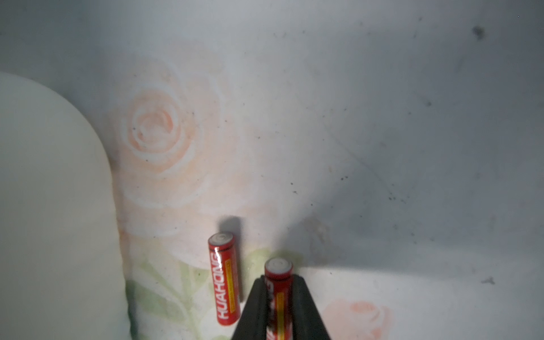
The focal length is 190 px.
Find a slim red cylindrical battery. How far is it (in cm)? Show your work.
Position in the image: (221, 244)
Opposite edges: (220, 232), (230, 324)
Size in pixels = sqrt((230 - 220)^2 + (324 - 232)^2) = 93 px
Actual size ≈ 4.9 cm
Distance = focal length * actual size / size in pixels = 190 * 4.9 / 93 = 10.0 cm
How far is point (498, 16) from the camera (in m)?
0.070
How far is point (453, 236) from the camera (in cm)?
9.2
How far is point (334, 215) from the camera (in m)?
0.096
